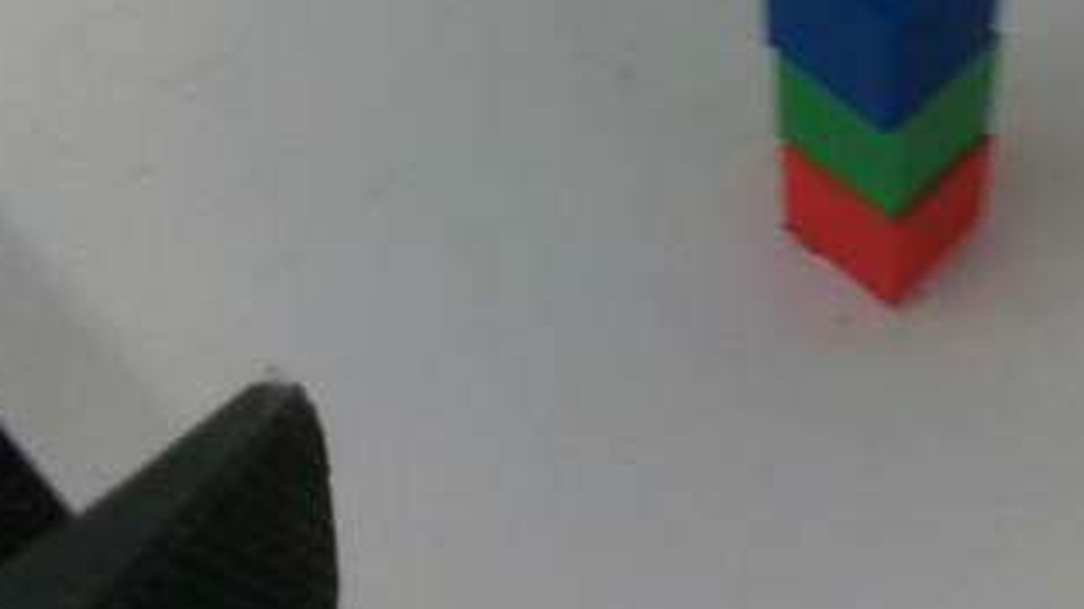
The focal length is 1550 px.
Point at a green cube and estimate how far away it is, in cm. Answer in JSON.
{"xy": [882, 163], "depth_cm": 46.1}
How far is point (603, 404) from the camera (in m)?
0.508
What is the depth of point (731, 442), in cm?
49.9
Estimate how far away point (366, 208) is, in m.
0.557
